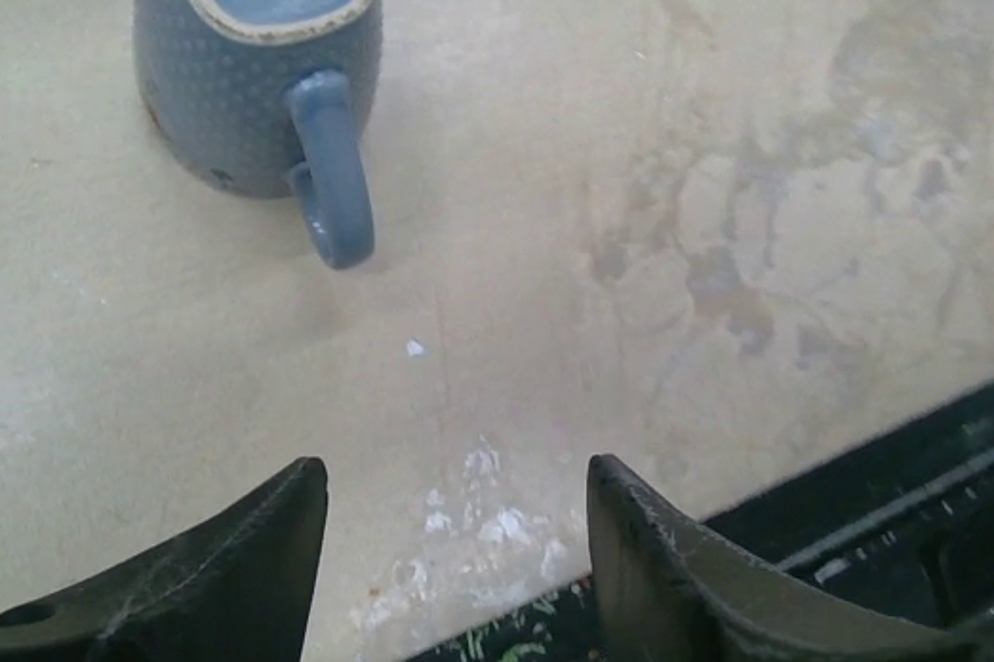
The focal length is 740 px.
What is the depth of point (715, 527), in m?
0.286
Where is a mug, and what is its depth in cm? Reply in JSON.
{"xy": [256, 14], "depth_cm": 15.5}
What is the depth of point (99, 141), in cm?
22.4
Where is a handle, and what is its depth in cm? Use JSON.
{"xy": [328, 181], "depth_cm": 18.5}
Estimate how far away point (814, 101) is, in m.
0.311
